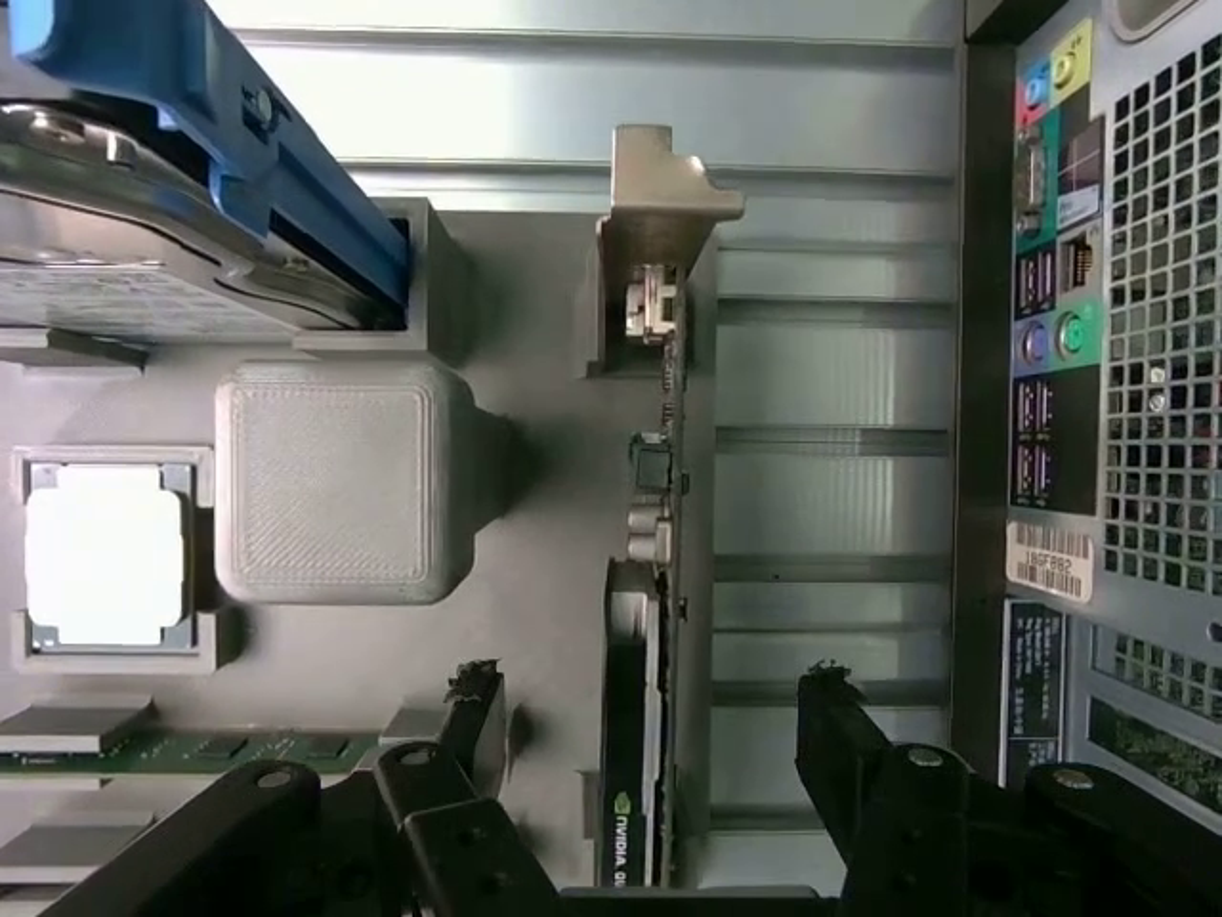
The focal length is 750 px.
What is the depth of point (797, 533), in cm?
23.4
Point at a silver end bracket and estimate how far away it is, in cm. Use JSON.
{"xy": [659, 237], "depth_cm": 12.2}
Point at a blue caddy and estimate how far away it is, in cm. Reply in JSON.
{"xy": [231, 134], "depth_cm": 9.1}
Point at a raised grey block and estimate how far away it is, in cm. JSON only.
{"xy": [346, 480], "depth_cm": 8.5}
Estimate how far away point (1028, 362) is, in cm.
20.9
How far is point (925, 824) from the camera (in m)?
0.085
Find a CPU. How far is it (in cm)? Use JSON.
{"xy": [105, 554], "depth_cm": 20.7}
